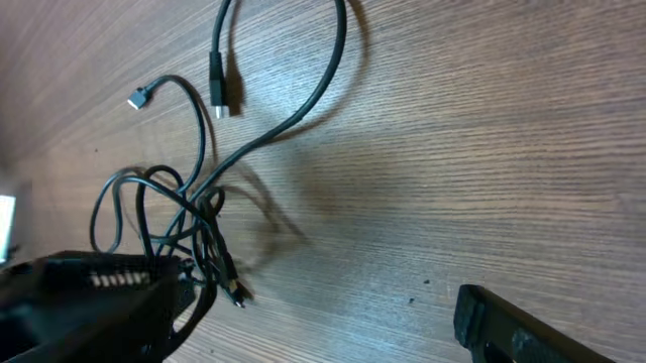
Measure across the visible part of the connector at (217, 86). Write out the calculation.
Actual span ≈ 5.4 cm
Endpoints: (215, 51), (219, 118)
Span in the image = √((219 − 215)² + (118 − 51)²) = 67 px
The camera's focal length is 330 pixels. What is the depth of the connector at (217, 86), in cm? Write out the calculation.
Depth = focal length × actual span ÷ span in the image = 330 × 5.4 ÷ 67 = 26.6 cm
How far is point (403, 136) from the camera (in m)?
0.194
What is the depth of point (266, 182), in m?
0.267
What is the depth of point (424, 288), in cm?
20.8
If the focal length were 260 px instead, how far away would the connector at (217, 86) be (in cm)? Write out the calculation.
Depth = focal length × actual span ÷ span in the image = 260 × 5.4 ÷ 67 = 21.0 cm
